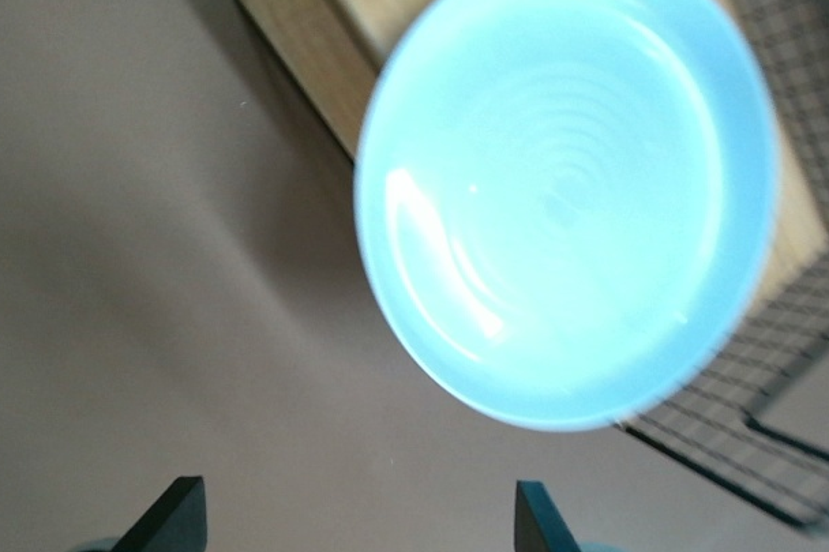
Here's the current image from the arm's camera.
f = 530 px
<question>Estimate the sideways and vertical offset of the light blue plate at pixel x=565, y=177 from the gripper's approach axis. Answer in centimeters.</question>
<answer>right by 7.9 cm, up by 10.4 cm</answer>
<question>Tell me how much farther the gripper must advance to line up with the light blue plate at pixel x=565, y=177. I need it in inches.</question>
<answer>2.6 in</answer>
